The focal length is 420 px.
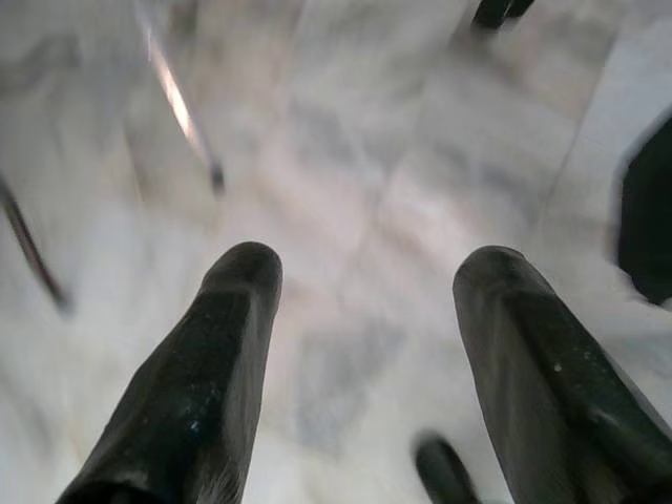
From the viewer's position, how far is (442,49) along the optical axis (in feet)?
2.81

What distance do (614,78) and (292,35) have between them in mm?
654

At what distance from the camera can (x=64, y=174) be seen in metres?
0.83

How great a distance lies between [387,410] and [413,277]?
213 millimetres

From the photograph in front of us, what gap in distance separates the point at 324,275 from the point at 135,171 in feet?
1.42

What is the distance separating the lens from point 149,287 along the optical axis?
761 mm

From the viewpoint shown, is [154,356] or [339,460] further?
[339,460]

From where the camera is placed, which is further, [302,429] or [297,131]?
[297,131]

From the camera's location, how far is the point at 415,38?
865 millimetres

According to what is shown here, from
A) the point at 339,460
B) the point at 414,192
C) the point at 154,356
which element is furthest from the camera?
the point at 414,192

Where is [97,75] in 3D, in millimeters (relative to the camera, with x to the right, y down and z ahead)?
(-504, -380, 876)

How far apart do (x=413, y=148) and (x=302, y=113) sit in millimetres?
224

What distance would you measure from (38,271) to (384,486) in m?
0.72

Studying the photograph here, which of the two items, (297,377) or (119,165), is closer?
(297,377)

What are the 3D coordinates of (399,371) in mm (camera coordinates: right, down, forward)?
(100, 184, 667)

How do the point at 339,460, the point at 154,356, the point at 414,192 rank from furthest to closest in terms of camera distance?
the point at 414,192
the point at 339,460
the point at 154,356

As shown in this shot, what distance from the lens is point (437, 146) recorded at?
31.20 inches

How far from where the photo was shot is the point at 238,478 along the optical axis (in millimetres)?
64

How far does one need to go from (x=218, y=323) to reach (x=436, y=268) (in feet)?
2.17

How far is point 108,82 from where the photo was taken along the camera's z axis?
0.87 m

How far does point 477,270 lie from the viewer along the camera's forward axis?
0.10 meters

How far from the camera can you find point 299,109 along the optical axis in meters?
0.82

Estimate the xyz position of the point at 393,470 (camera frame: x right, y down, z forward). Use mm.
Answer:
(83, 318, 619)
